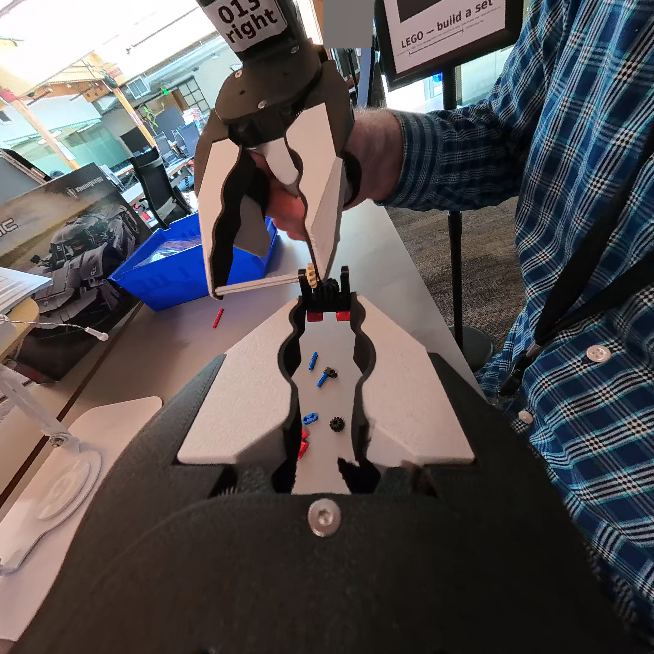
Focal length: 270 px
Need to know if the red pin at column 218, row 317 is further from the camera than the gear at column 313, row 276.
Yes.
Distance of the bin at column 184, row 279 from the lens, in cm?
52.1 centimeters.
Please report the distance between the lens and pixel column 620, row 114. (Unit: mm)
137 millimeters.
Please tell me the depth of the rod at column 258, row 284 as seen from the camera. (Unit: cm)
15.0 centimeters.
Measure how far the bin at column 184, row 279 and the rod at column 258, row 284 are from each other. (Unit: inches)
17.5 inches.
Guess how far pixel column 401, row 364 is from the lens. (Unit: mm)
89 millimeters.
